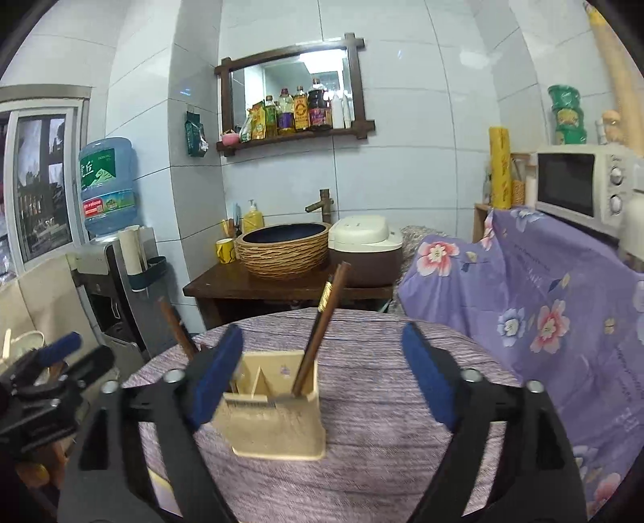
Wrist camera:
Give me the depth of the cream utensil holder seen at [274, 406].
20.8 cm.
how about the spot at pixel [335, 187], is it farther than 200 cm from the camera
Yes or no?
No.
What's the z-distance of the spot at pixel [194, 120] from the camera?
87.3 cm.
